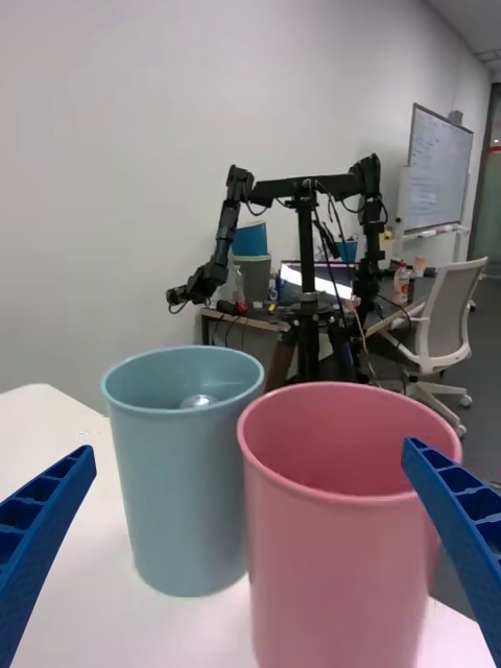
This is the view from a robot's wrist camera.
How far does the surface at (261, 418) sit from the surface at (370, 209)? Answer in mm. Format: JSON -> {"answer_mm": 698}
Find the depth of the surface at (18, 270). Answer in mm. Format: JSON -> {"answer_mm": 1350}
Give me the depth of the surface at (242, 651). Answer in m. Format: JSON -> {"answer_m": 0.37}
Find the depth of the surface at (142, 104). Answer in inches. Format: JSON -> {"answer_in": 62}
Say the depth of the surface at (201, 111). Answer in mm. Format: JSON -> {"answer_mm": 1807}
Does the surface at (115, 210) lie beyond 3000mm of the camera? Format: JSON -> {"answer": false}
